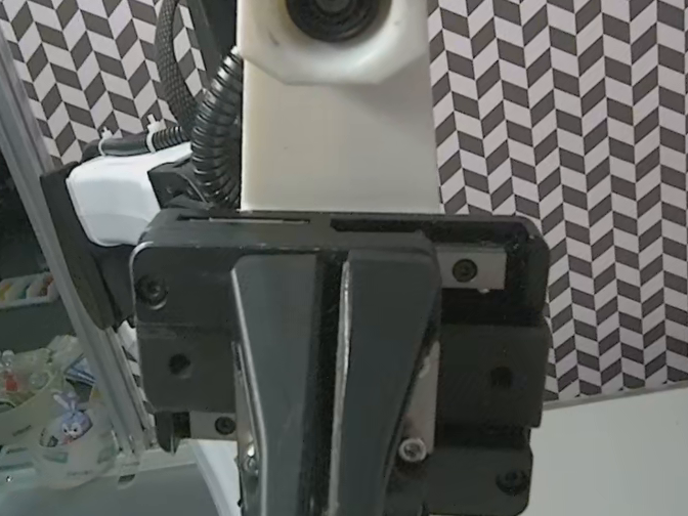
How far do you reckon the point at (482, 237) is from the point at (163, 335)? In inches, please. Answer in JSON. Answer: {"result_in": 3.3}
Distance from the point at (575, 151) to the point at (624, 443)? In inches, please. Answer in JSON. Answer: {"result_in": 11.2}
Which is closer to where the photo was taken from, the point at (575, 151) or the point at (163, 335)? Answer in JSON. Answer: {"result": "point at (163, 335)"}
